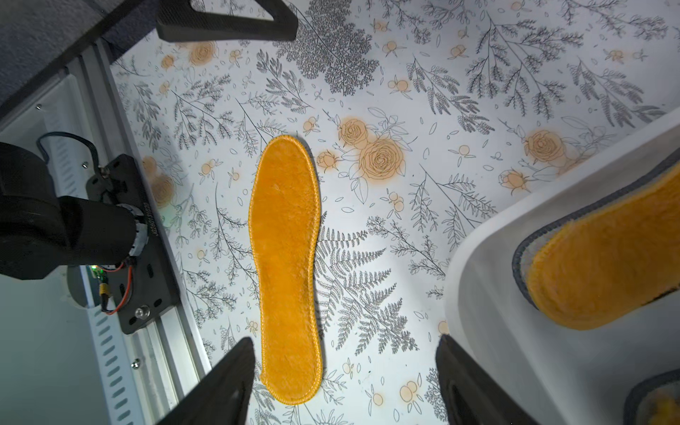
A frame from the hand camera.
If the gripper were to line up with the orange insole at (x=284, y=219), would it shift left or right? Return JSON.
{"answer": "left"}
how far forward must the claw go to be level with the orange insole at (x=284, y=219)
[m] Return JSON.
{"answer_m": 0.151}
